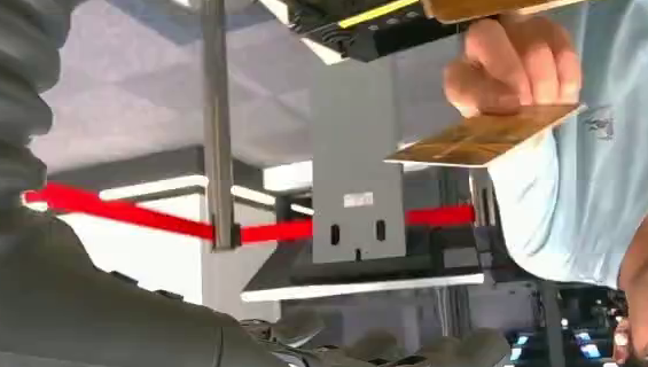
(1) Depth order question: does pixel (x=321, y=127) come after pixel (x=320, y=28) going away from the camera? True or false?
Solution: True.
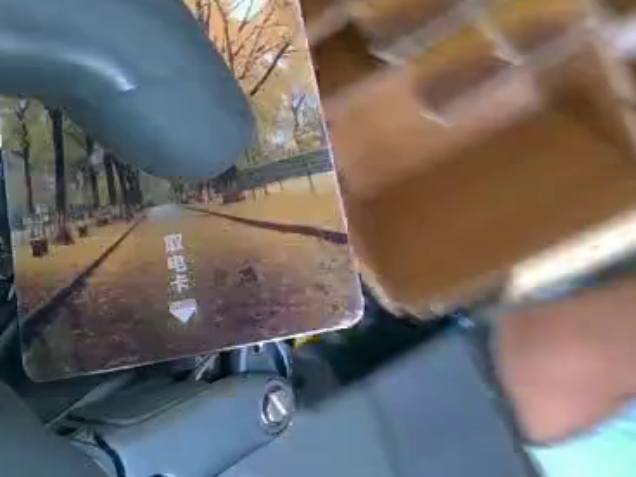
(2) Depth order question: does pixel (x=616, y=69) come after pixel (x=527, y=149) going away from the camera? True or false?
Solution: False.
